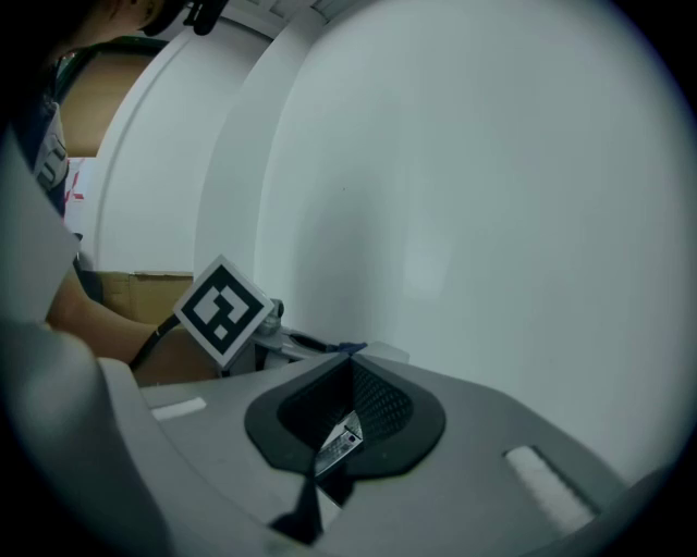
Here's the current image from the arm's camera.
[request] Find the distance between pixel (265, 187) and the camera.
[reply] Around 47.9 cm.
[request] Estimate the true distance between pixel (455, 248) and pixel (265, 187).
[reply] Around 57.8 cm.
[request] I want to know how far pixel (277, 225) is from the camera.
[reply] Around 40.8 cm.
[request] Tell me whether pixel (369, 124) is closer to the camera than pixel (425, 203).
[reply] No.
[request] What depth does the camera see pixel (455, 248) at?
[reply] Around 15.6 cm.
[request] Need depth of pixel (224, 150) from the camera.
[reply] Around 37.6 cm.
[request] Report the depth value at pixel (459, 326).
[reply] Around 15.3 cm.
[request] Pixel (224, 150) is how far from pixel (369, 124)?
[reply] Around 48.7 cm.
